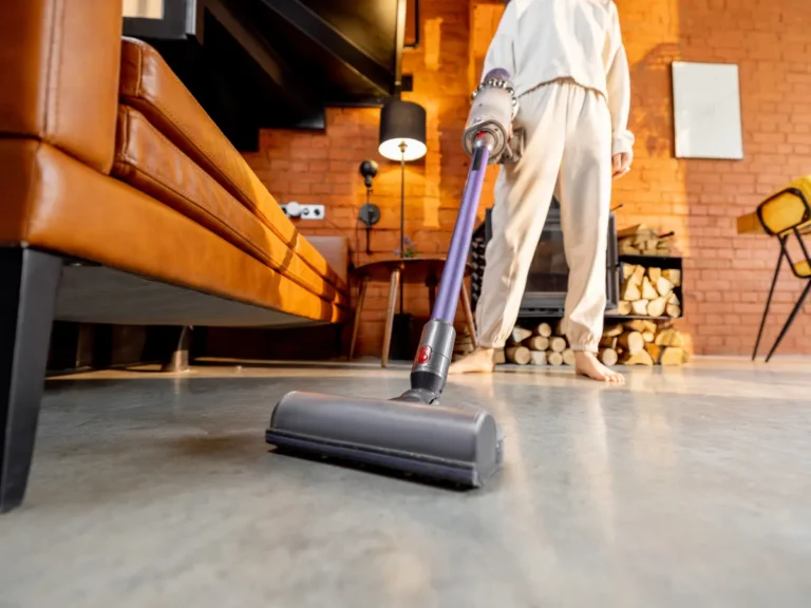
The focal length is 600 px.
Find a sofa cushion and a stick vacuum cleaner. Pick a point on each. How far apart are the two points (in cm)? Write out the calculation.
Sofa cushion: at (205, 141), depth: about 162.3 cm
Stick vacuum cleaner: at (420, 409), depth: about 110.5 cm
Difference in the image plane: about 84.9 cm
Depth difference = 162.3 - 110.5 = 51.8 cm
Total distance = sqrt(difference in the image plane^2 + depth difference^2) = sqrt(84.9^2 + 51.8^2) = 99.5 cm
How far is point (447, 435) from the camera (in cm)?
104.5
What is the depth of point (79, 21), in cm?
111.0
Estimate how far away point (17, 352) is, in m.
0.962
